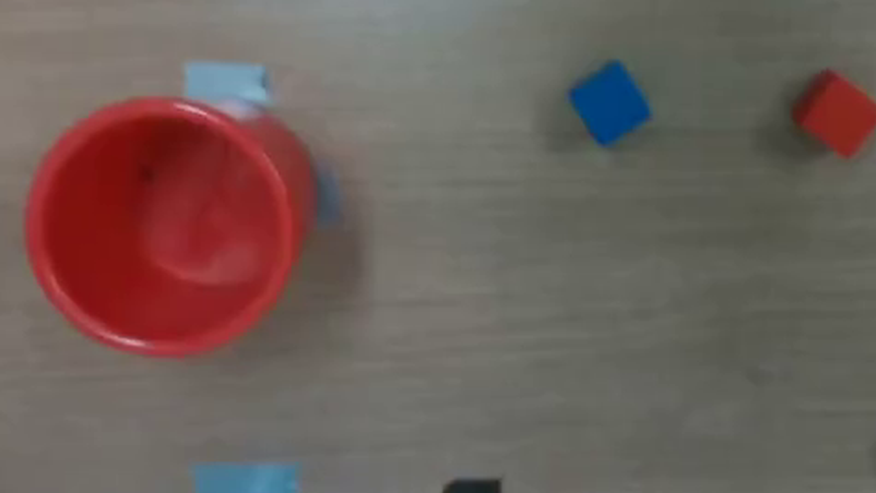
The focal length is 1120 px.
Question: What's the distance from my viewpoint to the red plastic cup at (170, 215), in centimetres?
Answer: Somewhere near 47.4 centimetres.

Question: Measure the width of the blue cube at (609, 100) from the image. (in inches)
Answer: About 1.0 inches, judging by the image.

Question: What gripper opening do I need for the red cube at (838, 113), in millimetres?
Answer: About 30 millimetres across.

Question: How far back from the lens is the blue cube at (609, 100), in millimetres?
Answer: Somewhere near 454 millimetres.

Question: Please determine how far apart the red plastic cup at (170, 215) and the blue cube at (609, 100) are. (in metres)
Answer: I get 0.190 metres.

